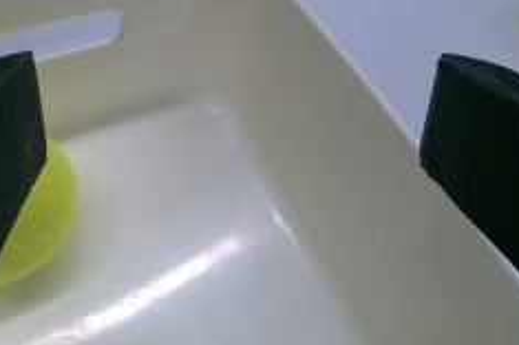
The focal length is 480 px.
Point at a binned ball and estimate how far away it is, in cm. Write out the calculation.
Position in the image: (34, 215)
Endpoints: (19, 280), (69, 162)
Apparent size = √((69 − 19)² + (280 − 162)²) = 128 px
Actual size ≈ 5.0 cm
Distance = focal length × actual size ÷ apparent size = 480 × 5.0 ÷ 128 = 18.8 cm
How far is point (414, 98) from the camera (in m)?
0.301
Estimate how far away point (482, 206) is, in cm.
8.6
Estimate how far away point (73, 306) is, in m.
0.210
